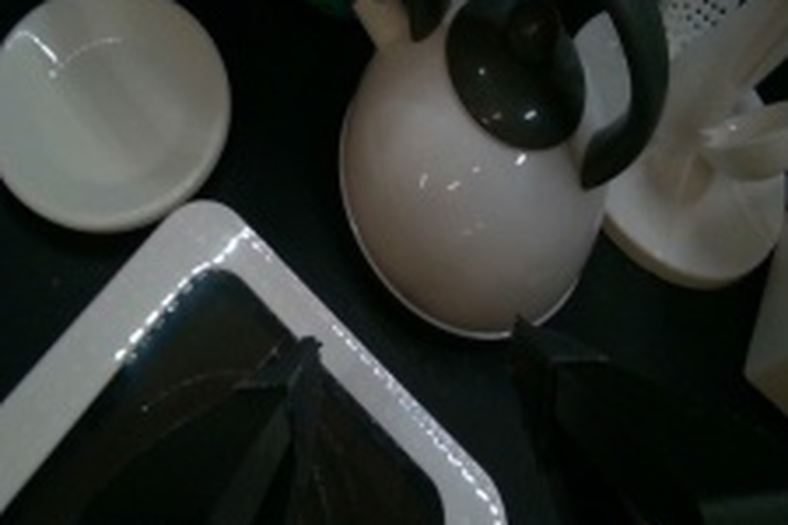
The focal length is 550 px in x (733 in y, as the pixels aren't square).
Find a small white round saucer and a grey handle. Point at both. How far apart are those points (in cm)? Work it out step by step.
Small white round saucer: pixel (106, 99), depth: about 25.2 cm
Grey handle: pixel (628, 12), depth: about 16.9 cm
Offset in the image plane: about 20.4 cm
Depth offset = 25.2 - 16.9 = 8.3 cm
Distance = sqrt(offset in the image plane^2 + depth offset^2) = sqrt(20.4^2 + 8.3^2) = 22.0 cm
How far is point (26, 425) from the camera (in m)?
0.174
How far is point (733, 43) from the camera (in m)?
0.233
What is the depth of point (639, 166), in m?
0.289
